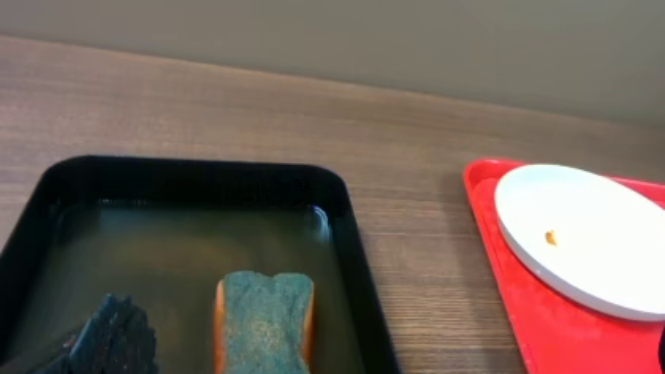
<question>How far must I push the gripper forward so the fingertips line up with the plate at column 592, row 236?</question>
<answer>Looks like 11.6 inches.</answer>
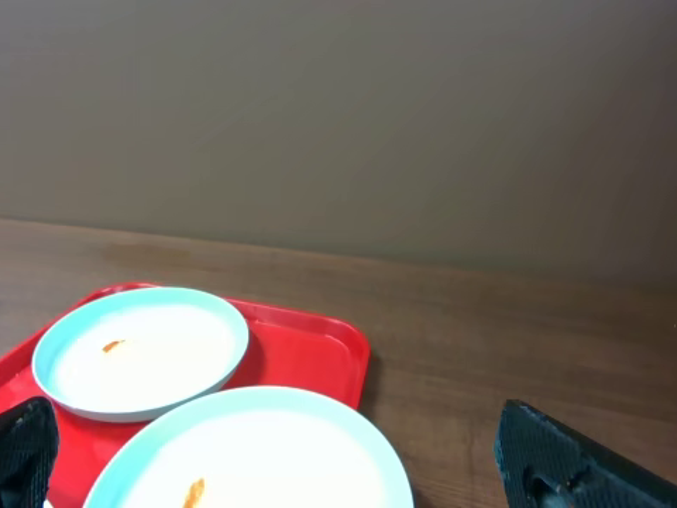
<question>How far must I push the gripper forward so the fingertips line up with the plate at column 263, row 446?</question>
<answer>Looks like 6.5 inches.</answer>
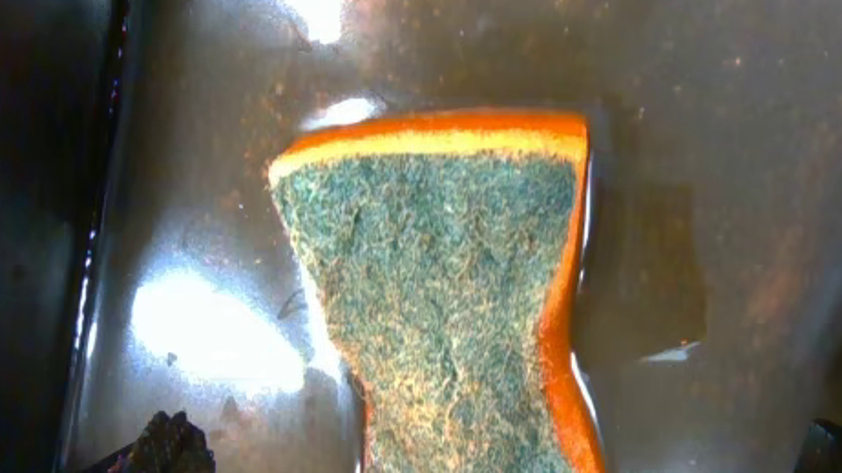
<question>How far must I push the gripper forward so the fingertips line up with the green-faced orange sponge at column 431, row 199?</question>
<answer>Looks like 0.9 inches.</answer>
